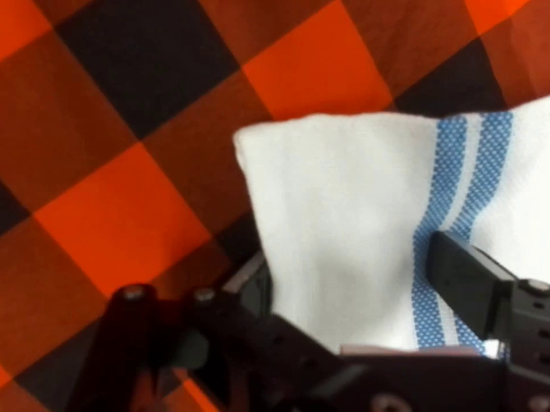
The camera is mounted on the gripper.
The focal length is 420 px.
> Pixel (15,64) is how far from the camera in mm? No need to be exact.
125
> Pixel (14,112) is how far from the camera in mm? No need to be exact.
127
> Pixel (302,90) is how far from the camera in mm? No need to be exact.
146
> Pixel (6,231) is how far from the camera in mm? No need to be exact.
134
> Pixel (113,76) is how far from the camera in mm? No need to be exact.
131
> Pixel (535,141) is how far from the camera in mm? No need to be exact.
152
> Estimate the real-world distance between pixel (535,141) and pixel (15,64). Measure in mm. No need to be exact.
174
